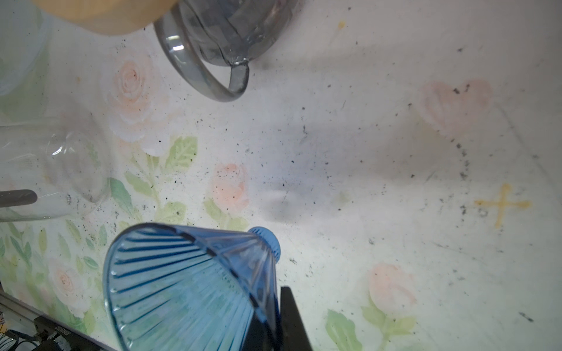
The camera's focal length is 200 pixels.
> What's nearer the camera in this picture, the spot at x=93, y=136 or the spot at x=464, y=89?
The spot at x=464, y=89
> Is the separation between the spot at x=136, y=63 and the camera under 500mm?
Yes
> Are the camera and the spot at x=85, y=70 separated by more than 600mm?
No
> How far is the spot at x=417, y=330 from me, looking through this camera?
Roughly 157mm
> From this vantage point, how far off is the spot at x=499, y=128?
Roughly 117mm
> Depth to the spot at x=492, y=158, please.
Roughly 121mm
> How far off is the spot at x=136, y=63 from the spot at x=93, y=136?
Roughly 112mm
